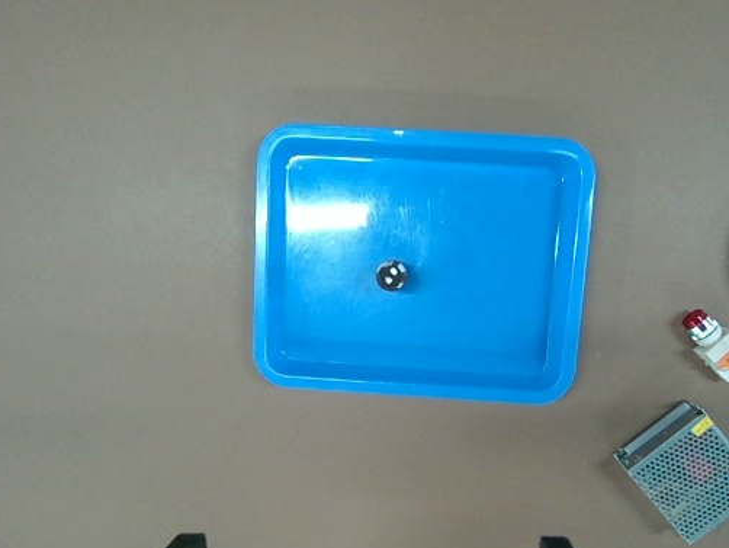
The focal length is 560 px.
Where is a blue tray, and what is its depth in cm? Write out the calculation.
Pixel: (421, 255)
Endpoints: (256, 255), (584, 272)
Span in pixels = √((584 - 256)² + (272 - 255)²) = 328 px
True span ≈ 33.2 cm
Depth = focal length × true span / span in pixels = 560 × 33.2 / 328 = 56.7 cm
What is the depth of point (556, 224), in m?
0.583
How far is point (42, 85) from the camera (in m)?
0.577
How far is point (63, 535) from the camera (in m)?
0.658
